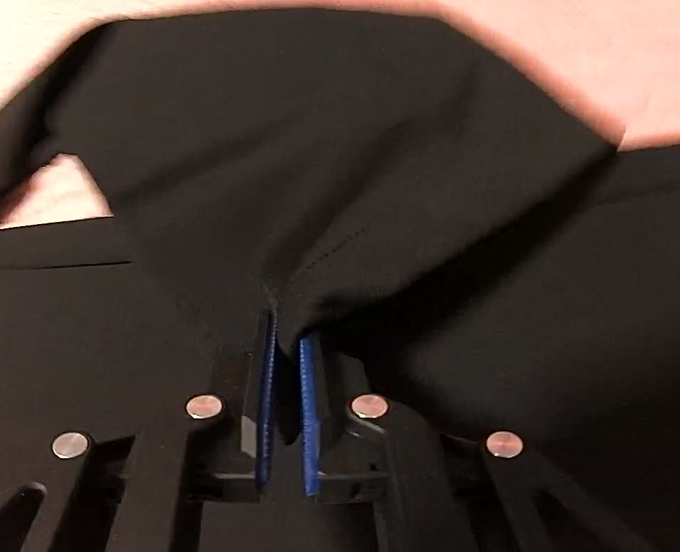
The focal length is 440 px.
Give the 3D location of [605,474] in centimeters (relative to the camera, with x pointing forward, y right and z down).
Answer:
(12.6, 9.7, 7.5)

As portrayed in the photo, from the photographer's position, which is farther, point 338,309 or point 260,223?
point 260,223

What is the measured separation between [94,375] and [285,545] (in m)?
0.12

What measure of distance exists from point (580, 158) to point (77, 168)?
0.26 metres

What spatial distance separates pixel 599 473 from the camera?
0.418ft

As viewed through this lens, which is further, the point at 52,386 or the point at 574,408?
the point at 52,386

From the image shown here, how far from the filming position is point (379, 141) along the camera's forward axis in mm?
167

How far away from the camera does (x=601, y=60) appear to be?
163 mm

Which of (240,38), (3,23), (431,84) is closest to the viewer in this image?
(431,84)

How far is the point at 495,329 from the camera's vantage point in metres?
0.15

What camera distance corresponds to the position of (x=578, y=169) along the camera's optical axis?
0.15 meters

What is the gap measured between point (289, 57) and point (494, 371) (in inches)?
6.60

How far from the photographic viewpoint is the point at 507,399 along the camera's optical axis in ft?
0.48

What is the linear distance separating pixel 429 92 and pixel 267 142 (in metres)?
0.07

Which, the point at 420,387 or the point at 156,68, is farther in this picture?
the point at 156,68

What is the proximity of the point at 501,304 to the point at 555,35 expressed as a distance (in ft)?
0.43

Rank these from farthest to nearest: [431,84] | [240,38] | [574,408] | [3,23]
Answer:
[3,23] → [240,38] → [431,84] → [574,408]

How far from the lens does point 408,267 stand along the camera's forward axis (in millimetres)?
151

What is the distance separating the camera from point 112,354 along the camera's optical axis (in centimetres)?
19.1

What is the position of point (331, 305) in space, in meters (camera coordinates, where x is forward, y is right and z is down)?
(0.144, -0.003, 0.010)

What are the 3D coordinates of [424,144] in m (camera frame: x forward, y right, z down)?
(0.165, 0.034, -0.051)

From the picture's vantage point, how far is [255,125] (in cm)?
18.6

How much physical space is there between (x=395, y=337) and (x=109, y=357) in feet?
0.44
